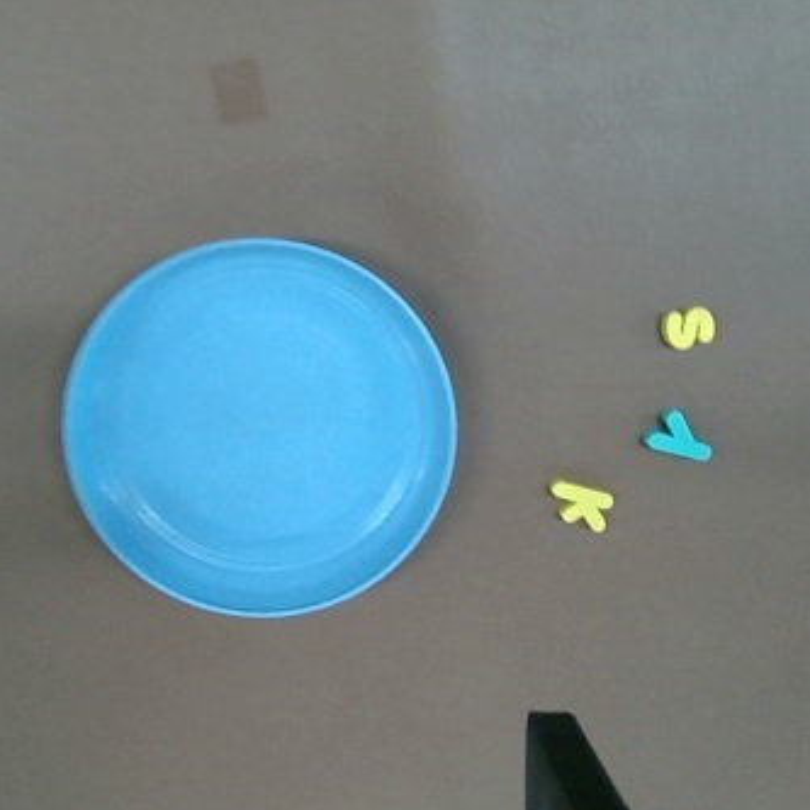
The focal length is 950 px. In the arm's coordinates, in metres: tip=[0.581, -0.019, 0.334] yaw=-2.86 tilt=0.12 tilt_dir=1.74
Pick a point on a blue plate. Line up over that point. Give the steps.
Blue plate: at (259, 426)
Spot straight below the gripper: (299, 366)
Gap right in the picture ≈ -0.023 m
Gap up in the picture ≈ -0.032 m
Picture right, in the arm's axes = (cos(yaw), sin(yaw)) = (cos(-2.86), sin(-2.86)) = (-0.961, -0.278)
Picture up, in the arm's axes = (-sin(yaw), cos(yaw)) = (0.278, -0.961)
Move = gap right * picture right + gap up * picture up = -0.023 * (-0.961, -0.278) + (-0.032) * (0.278, -0.961) = (0.013, 0.037) m
New position = tip + move = (0.581, -0.019) + (0.013, 0.037) = (0.594, 0.018) m
Length of the move = sqrt(0.013^2 + 0.037^2) = 0.039 m
Already lined up (within 0.02 m)? 0.039 >= 0.02, so no
